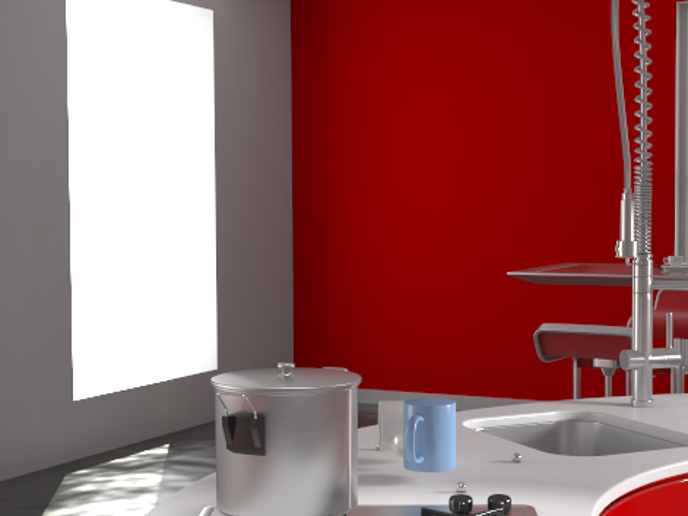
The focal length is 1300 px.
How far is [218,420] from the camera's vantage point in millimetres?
1607

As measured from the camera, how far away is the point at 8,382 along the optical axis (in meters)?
6.12

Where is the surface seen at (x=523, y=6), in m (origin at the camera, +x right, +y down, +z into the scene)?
(1.07, -1.49, 7.65)

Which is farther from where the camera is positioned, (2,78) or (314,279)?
(314,279)

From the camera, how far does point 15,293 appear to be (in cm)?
616

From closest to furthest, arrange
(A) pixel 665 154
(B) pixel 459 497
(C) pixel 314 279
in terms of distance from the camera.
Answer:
(B) pixel 459 497 < (A) pixel 665 154 < (C) pixel 314 279

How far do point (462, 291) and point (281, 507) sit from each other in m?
6.41

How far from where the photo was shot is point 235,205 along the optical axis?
25.7 ft

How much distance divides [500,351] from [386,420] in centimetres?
584

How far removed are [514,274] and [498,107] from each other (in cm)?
265

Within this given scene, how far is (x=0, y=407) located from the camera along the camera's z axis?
20.0 feet

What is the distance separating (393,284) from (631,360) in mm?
5533

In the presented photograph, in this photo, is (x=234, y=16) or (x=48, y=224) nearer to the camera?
(x=48, y=224)

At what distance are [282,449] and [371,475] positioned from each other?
48 centimetres

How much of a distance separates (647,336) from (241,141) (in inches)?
216

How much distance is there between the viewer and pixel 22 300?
20.4 feet

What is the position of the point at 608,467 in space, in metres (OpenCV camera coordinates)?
(0.42, 0.33, 2.04)

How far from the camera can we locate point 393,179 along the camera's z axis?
26.6 ft

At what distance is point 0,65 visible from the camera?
605 centimetres

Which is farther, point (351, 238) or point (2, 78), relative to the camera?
point (351, 238)

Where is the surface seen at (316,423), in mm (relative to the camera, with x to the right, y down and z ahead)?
(-33, 199, 1560)

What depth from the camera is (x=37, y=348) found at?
630 centimetres

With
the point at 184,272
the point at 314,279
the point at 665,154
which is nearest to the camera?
the point at 665,154
